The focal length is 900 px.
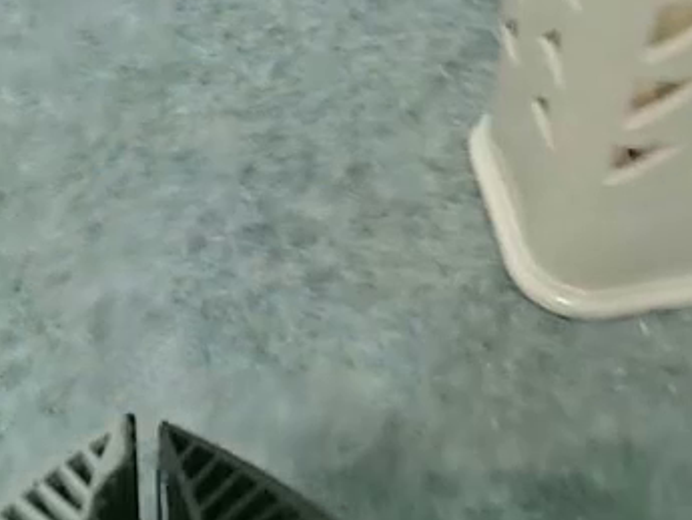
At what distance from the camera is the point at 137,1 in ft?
0.962

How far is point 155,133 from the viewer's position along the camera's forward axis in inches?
10.10

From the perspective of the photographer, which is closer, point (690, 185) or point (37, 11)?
point (690, 185)

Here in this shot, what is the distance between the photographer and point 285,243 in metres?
0.231

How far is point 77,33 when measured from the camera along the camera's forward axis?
0.284 meters

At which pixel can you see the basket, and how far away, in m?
(654, 59), 0.159 m

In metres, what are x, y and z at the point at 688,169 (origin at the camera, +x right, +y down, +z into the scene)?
(0.064, -0.017, 0.181)

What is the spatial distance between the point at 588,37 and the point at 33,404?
5.51 inches

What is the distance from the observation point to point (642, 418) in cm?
21.0

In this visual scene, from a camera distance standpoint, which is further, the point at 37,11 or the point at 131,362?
the point at 37,11

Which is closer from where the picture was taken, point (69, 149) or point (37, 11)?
point (69, 149)

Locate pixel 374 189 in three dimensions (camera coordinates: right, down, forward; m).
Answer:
(0.007, -0.018, 0.242)

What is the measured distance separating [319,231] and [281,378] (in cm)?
4.4

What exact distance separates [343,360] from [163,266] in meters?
0.054

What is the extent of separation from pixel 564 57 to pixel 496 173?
2.75 inches

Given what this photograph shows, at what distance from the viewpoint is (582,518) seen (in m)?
0.196

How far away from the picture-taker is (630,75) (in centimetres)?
16.3

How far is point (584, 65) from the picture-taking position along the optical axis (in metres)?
0.168
